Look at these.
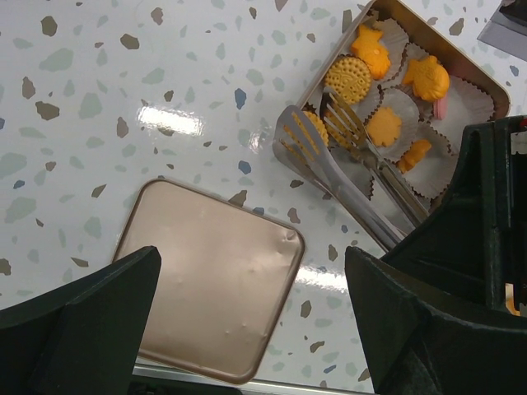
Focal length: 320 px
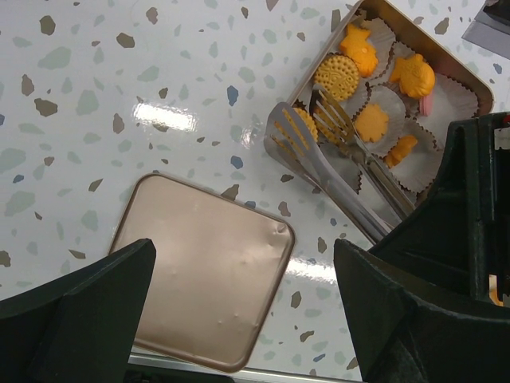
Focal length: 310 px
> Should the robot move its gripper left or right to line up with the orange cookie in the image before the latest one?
Right
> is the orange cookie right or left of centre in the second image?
Right
